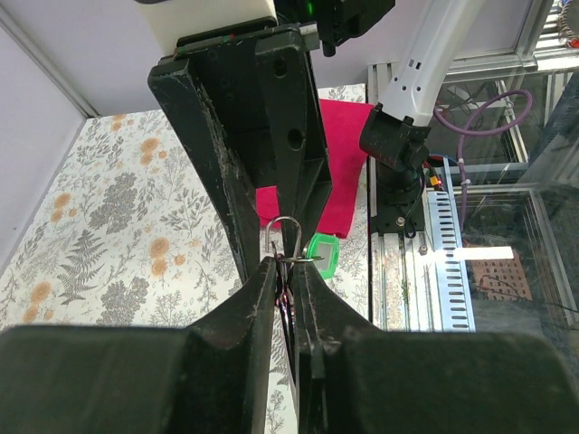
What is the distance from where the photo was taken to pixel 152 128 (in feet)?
2.679

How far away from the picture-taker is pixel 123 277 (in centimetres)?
61.3

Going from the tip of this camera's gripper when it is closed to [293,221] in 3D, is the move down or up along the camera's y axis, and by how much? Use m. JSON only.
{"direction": "up", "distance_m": 0.019}

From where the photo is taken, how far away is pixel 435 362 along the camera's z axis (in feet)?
0.104

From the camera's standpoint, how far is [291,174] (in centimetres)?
17.1

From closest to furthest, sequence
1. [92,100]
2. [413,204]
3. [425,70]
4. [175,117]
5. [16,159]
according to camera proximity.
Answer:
1. [175,117]
2. [425,70]
3. [413,204]
4. [16,159]
5. [92,100]

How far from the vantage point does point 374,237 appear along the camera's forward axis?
0.546 metres

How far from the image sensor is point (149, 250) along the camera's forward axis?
24.83 inches

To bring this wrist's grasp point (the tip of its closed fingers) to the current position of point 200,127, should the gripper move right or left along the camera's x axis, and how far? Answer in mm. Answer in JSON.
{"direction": "left", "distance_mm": 40}

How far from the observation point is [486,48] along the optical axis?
69.4cm

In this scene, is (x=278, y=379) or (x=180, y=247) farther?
(x=180, y=247)

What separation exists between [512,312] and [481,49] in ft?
1.751

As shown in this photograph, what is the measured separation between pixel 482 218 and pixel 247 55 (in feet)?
1.576

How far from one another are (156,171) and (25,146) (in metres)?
0.314

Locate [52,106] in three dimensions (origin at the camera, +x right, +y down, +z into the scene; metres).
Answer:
(-0.576, -0.279, 0.839)

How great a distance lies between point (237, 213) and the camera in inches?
7.18

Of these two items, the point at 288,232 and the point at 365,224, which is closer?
the point at 288,232

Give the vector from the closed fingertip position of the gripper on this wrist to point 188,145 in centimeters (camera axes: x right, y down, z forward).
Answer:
(-4.7, -5.6, 2.4)

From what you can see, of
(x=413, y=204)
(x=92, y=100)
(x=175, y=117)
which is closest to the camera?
(x=175, y=117)

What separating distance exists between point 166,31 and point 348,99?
603 mm

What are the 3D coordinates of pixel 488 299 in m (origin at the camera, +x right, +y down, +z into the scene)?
(0.261, 0.103, 0.462)

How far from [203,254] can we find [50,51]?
63.1 centimetres

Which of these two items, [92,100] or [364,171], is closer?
[364,171]

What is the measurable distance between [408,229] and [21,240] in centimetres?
76.1

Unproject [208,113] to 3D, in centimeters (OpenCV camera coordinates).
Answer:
(-4.0, -5.1, 16.7)

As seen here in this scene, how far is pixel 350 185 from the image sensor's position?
588mm

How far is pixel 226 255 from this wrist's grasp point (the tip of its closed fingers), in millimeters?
454
